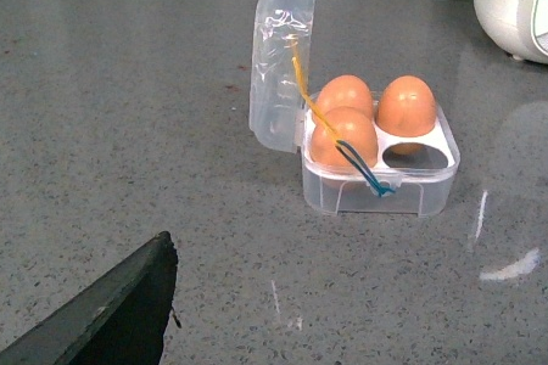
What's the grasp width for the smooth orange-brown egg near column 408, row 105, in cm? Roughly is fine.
4 cm or so.
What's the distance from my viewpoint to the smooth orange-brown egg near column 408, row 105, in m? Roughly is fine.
Around 0.32 m.
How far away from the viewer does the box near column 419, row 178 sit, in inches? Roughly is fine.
Roughly 11 in.
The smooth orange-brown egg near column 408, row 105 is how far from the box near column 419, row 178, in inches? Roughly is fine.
Somewhere around 2 in.
